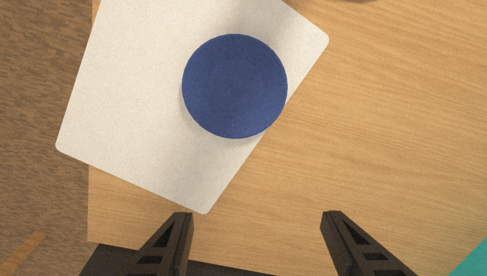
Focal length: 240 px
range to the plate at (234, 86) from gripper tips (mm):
291
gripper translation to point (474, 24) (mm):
right by 332 / up by 69 / forward by 295
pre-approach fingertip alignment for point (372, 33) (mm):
right by 187 / up by 58
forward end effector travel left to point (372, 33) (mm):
296
